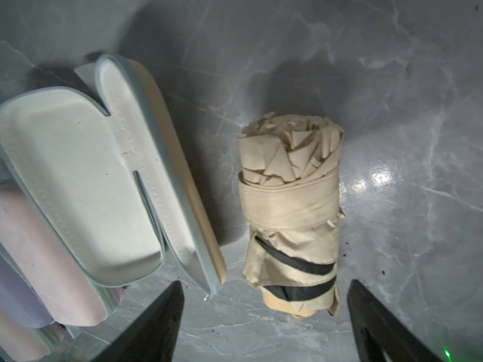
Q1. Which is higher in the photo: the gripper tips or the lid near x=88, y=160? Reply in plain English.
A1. In the photo, the lid near x=88, y=160 appears higher than the gripper tips.

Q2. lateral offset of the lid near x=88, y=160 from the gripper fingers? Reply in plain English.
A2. About 16.2 centimetres left.

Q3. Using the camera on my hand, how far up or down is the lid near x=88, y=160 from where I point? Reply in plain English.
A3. Estimate: 1.6 centimetres up.

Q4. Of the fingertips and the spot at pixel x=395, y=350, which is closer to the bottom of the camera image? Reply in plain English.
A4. The spot at pixel x=395, y=350 is nearer the bottom of the camera image than the fingertips.

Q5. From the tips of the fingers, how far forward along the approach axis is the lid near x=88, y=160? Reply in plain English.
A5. The lid near x=88, y=160 is 11.1 centimetres ahead.

